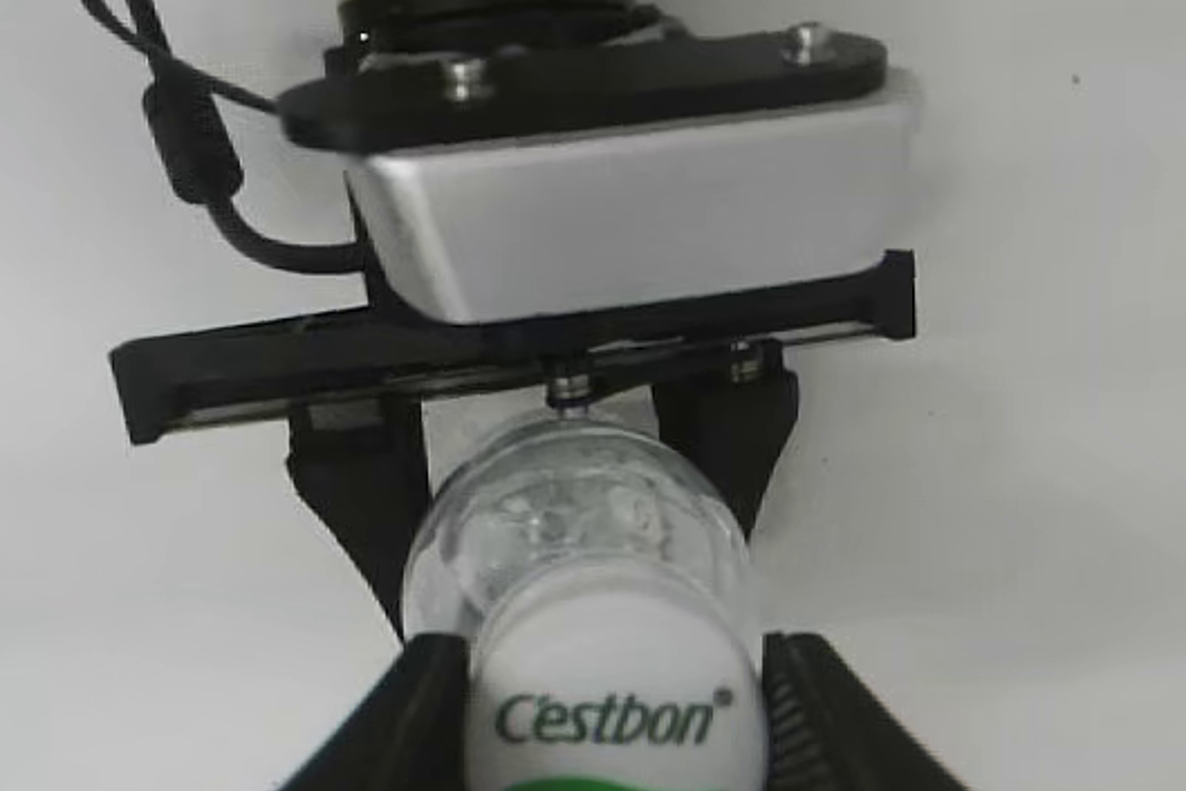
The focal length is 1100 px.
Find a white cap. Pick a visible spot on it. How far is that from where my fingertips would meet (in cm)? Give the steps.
Where the fingertips would meet: at (618, 718), depth ≈ 12.1 cm
White cap: at (615, 736), depth ≈ 10.3 cm
Ahead = object depth − fingertip depth = 10.3 − 12.1 = -1.8 cm
Right of the fingertips ≈ 0.0 cm
Down from the fingertips ≈ -0.2 cm
Total distance = √(ahead² + right² + down²) = √((-1.8)² + 0.0² + (-0.2)²) = 1.8 cm
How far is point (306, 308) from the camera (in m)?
0.259
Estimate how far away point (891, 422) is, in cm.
26.7
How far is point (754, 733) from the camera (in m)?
0.107
